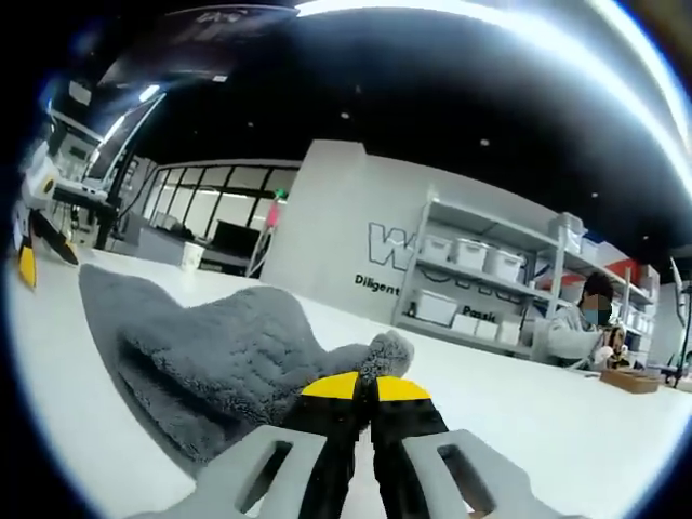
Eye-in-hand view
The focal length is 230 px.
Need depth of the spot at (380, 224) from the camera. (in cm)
I'd say 266.2 cm.
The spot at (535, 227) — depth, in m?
Its depth is about 2.338 m.
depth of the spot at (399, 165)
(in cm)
It's roughly 270.9 cm from the lens.
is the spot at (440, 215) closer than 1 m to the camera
no
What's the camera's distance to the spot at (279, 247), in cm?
Depth: 270.2 cm.
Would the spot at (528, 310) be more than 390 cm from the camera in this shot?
no
